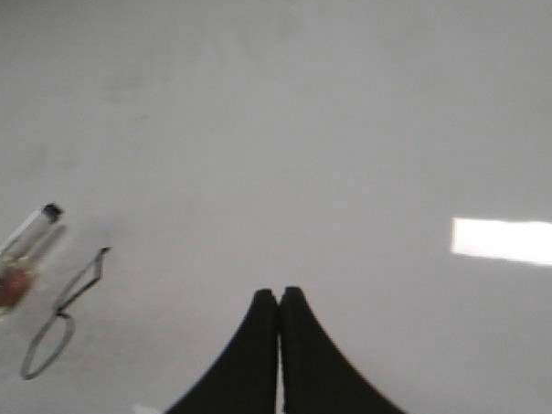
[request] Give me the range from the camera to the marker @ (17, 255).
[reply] It's roughly 34.3 cm from the lens.
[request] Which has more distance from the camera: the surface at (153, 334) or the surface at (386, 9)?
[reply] My answer is the surface at (386, 9).
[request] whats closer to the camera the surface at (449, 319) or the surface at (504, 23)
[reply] That would be the surface at (449, 319).
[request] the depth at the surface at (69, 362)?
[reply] Depth: 28.6 cm.
